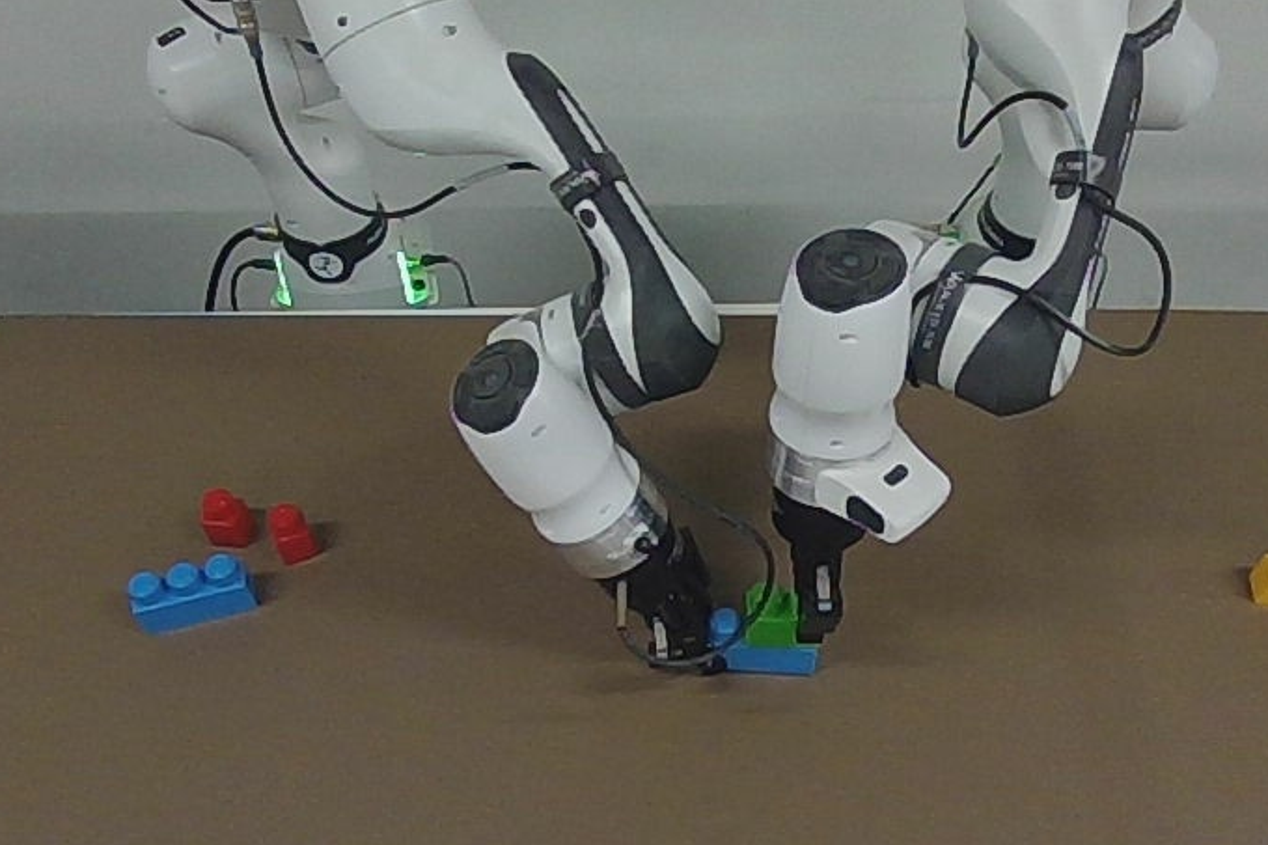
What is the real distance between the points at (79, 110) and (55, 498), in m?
0.919
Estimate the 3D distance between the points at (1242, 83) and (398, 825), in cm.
165.9
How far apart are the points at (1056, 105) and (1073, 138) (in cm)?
3.5
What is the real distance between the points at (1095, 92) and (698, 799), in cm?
59.0
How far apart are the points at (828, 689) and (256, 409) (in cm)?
63.8
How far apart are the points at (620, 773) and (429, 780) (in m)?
0.154
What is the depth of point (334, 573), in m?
1.044
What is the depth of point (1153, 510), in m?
1.097
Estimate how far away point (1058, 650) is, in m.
1.010
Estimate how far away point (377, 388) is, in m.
1.172
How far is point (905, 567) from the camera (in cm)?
105.4
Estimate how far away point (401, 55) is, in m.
0.750
